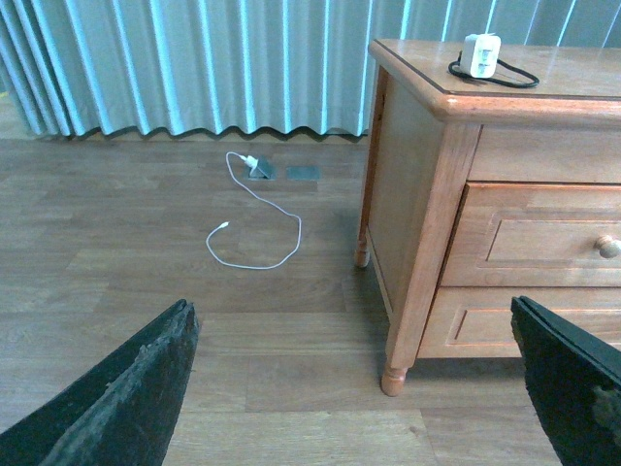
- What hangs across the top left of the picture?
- A pale blue curtain
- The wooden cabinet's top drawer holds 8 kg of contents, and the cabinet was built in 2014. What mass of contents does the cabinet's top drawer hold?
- The top drawer holds 8 kg of contents.
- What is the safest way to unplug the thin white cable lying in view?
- Grip the plug, not the cord
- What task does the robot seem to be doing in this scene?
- It seems to be getting ready to pick up or plug in a charging cable.
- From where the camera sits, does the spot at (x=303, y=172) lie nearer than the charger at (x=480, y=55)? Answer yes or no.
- no
